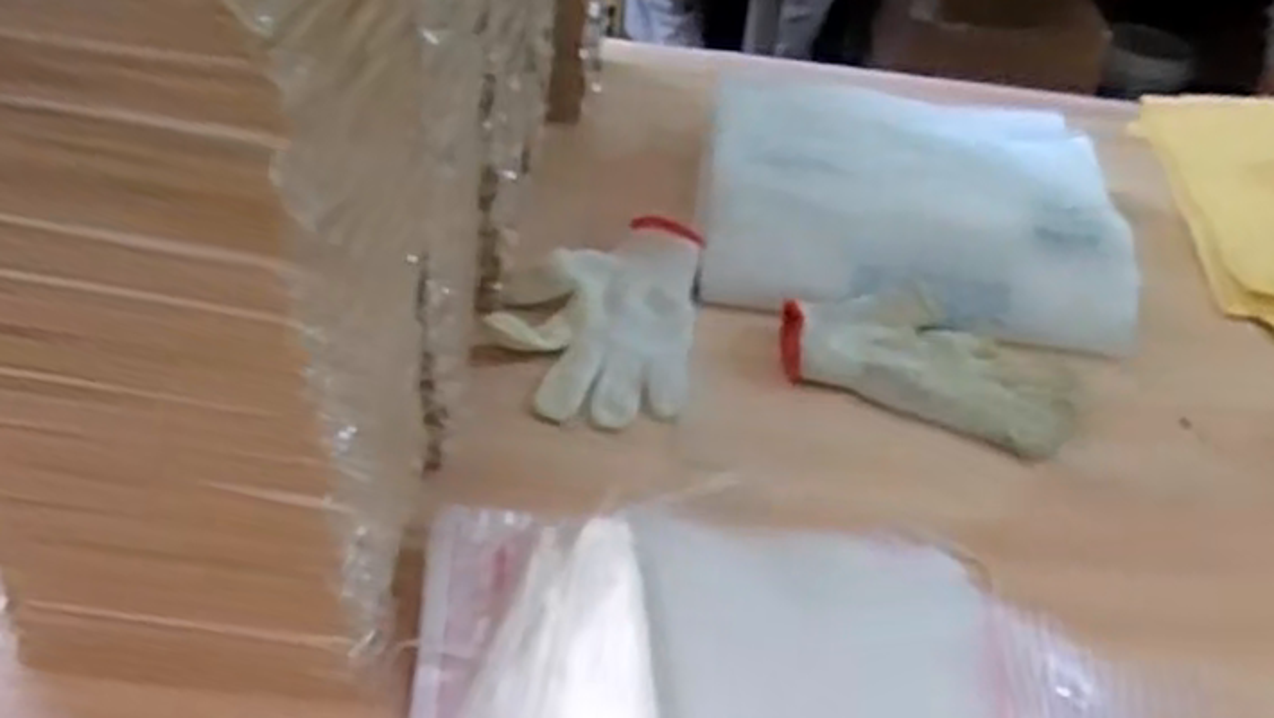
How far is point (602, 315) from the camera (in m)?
0.794
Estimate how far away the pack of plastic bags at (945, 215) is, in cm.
95.1
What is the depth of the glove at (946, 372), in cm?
81.0
